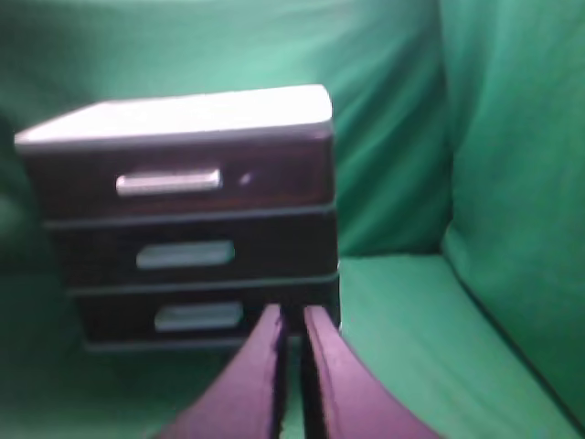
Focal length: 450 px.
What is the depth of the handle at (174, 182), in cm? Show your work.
Real size ≈ 11.4 cm
Opposite edges: (116, 186), (222, 179)
Size in pixels = √((222 - 116)² + (186 - 179)²) = 106 px
Distance from the camera = focal length × real size / size in pixels = 450 × 11.4 / 106 = 48.4 cm
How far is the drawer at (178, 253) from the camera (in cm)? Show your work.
Real size ≈ 31.9 cm
Opposite edges: (60, 261), (336, 243)
Size in pixels = √((336 - 60)² + (261 - 243)²) = 277 px
Distance from the camera = focal length × real size / size in pixels = 450 × 31.9 / 277 = 51.8 cm
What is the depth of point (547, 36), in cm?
40.5
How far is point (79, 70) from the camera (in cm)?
65.2
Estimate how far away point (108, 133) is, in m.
0.46
